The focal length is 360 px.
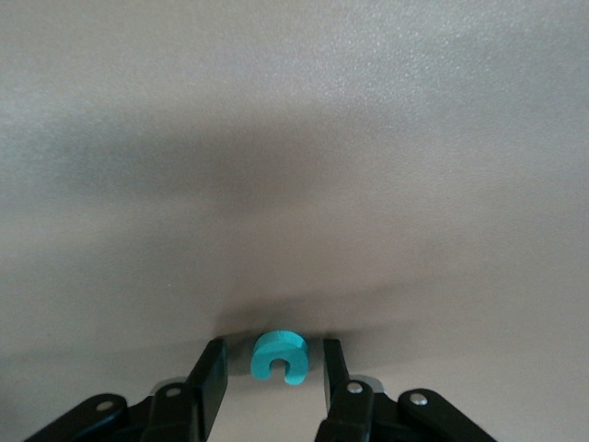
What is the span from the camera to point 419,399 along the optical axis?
0.349ft

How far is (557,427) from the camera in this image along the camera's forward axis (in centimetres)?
17.7

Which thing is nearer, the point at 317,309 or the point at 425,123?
the point at 425,123

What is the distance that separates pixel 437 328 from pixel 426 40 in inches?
4.57

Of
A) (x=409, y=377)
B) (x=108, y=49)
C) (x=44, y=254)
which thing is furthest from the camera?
(x=409, y=377)

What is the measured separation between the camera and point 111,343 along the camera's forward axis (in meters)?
0.16

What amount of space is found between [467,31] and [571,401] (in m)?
0.18

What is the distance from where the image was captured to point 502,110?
5.06 inches

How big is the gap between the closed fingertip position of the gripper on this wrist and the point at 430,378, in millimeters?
73

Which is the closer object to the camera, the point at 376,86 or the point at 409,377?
the point at 376,86

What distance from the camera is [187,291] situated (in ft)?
0.49

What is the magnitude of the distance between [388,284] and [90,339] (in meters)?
0.13

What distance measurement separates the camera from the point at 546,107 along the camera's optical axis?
5.05 inches

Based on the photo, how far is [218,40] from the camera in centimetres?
11.9

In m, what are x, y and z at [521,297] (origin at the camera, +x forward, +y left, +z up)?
(0.153, -0.097, -0.032)

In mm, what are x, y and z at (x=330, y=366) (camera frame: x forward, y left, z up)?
(133, -12, -53)

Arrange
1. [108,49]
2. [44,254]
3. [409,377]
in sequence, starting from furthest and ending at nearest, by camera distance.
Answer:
[409,377] → [44,254] → [108,49]

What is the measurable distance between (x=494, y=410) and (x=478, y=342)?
4.2 centimetres

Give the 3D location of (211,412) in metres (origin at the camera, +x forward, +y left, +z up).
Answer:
(0.133, 0.032, -0.071)

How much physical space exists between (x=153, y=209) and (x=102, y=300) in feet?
0.16

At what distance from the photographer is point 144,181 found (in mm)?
134

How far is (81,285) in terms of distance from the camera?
0.15m

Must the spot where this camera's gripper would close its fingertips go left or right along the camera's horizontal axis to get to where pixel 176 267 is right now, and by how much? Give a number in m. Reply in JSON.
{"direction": "left", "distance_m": 0.039}

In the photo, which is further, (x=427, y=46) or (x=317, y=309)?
(x=317, y=309)

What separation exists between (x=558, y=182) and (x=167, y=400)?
0.529ft

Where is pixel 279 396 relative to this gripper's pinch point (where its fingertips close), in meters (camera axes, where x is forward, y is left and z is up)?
(0.003, -0.002, -0.018)

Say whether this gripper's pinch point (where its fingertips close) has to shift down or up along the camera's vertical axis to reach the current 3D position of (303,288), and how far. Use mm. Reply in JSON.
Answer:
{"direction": "up", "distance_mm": 36}
